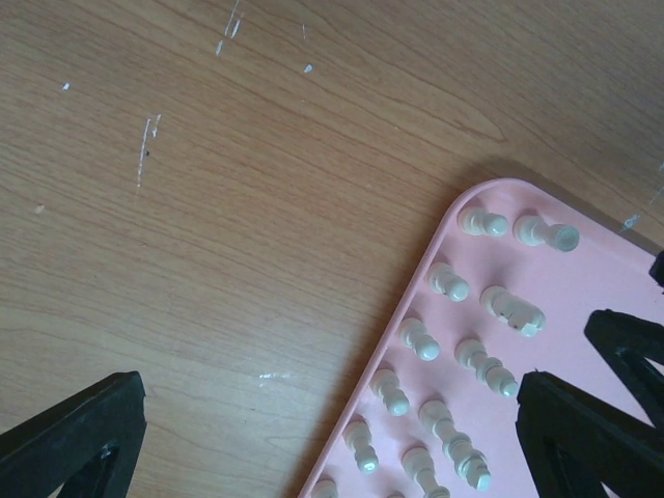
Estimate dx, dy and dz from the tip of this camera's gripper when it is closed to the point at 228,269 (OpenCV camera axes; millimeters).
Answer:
(-50, -25, 106)

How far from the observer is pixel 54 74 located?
169 mm

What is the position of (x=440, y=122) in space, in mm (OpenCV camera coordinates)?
(57, -65, 204)

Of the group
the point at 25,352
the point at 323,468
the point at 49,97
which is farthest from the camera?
the point at 323,468

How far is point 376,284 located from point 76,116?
0.161 m

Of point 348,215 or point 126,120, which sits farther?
point 348,215

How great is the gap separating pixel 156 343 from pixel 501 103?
0.704ft

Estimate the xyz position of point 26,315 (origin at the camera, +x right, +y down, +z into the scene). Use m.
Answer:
(-0.141, 0.030, 0.188)

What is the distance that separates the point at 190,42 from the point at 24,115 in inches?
3.02

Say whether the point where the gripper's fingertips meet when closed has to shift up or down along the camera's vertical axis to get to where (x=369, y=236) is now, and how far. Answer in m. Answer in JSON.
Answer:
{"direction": "up", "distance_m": 0.042}

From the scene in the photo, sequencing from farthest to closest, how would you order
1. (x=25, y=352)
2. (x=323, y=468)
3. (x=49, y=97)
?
1. (x=323, y=468)
2. (x=25, y=352)
3. (x=49, y=97)

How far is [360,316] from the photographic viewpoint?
0.220 metres

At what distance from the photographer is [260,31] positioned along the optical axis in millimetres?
180

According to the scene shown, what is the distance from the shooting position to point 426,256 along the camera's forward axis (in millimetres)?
206

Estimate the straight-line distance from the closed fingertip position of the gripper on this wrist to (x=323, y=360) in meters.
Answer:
0.129

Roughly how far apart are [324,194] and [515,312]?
112mm

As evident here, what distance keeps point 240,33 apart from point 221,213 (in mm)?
81

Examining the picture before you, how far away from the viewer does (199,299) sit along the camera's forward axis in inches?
7.94

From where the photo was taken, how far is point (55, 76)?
16.9 cm

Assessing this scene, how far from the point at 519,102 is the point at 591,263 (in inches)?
4.13

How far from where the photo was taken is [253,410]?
221 millimetres

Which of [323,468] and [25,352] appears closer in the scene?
[25,352]

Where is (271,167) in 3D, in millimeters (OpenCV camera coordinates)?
(-27, -40, 194)

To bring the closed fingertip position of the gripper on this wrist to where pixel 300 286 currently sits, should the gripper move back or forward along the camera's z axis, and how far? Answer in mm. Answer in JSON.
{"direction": "forward", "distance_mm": 115}

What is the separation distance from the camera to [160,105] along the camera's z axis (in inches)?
7.05

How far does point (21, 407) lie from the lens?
0.197m
